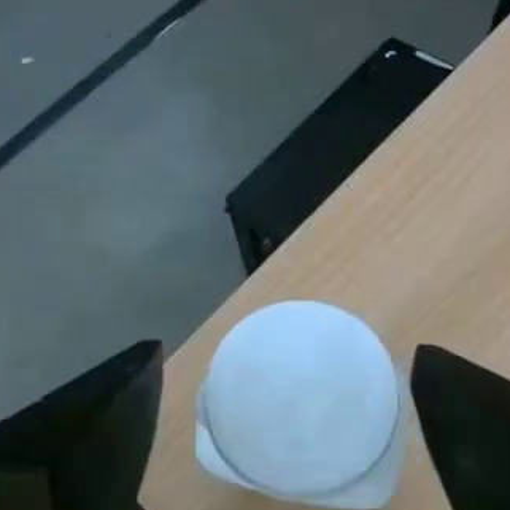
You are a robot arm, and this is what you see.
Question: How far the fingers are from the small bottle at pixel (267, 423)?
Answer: About 1.3 cm

